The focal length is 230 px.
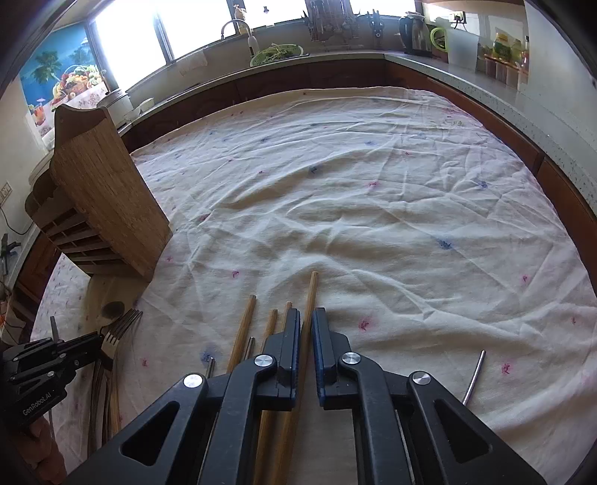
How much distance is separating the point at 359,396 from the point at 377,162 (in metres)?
0.20

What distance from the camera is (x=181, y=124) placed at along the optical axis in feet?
3.23

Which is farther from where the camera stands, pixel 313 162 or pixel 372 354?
pixel 313 162

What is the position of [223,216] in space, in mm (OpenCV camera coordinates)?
(-71, -35, 196)

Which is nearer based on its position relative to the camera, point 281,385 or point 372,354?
point 281,385

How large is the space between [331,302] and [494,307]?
10.5 centimetres

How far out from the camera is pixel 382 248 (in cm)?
14.5

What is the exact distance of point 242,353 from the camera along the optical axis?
12.2cm

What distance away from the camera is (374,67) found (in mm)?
748

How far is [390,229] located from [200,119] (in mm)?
422

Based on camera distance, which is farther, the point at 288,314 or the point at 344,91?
the point at 344,91

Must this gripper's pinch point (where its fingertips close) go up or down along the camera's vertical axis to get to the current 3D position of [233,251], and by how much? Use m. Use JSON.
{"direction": "up", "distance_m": 0.040}

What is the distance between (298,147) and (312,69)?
0.91 m

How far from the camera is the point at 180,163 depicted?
11.90 inches

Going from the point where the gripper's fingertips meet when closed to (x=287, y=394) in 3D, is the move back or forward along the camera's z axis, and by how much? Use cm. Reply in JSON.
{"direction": "back", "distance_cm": 6.2}

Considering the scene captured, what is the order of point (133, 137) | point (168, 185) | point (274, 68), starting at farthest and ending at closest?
point (133, 137)
point (274, 68)
point (168, 185)

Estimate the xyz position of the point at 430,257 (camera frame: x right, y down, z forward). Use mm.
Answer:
(83, 1, 134)

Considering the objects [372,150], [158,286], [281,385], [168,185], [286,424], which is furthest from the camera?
[168,185]

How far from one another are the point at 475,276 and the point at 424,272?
1.49 inches

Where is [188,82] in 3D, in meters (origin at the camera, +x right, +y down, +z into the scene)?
(-0.842, -1.269, 1.162)

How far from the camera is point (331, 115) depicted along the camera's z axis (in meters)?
0.29

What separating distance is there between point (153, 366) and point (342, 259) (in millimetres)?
152

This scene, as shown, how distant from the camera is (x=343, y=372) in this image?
7.5cm

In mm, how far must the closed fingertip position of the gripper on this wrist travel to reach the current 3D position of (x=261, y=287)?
37

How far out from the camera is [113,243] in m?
0.13

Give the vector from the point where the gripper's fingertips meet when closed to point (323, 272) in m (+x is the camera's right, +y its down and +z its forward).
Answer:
(0.011, -0.026, 0.015)

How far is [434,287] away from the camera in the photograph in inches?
4.80
